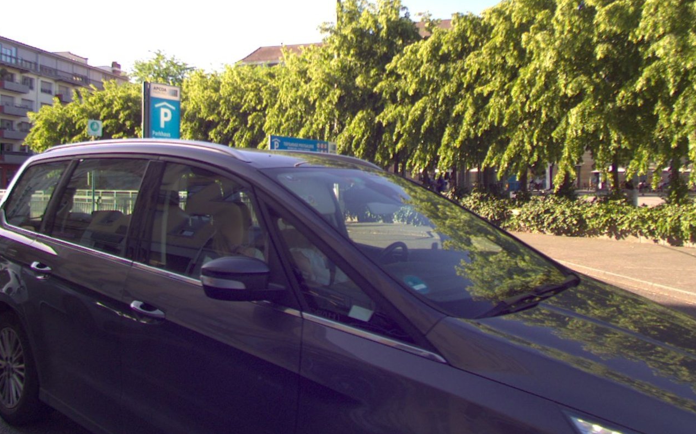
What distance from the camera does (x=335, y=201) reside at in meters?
3.10

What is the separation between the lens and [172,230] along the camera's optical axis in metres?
4.18

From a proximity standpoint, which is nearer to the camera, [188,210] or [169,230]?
[188,210]

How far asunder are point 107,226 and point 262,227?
46.9 inches

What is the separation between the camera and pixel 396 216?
351cm

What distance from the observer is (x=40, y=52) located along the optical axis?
6494cm

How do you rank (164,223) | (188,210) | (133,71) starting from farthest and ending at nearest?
(133,71) → (164,223) → (188,210)

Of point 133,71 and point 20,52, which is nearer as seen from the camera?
point 133,71

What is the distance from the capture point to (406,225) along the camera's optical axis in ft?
11.4

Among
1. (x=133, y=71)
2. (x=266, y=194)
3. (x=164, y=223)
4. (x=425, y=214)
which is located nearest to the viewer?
(x=266, y=194)

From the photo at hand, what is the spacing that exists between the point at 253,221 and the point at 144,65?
5095 cm

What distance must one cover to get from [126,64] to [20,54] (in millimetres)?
24301

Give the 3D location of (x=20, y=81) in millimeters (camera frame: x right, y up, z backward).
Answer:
(-40342, 16176, -62722)

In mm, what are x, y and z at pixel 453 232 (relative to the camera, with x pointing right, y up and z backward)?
(589, -82, -3255)

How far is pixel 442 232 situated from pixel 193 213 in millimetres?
1403

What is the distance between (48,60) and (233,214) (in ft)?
251

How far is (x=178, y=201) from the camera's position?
10.0 feet

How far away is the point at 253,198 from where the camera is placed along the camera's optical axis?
7.74ft

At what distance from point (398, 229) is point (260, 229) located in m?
1.29

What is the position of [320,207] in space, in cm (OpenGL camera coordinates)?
(-16, 5, -312)

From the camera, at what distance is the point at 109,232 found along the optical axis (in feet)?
12.1

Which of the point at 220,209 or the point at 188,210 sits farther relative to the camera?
the point at 220,209

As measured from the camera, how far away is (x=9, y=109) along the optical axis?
196 ft
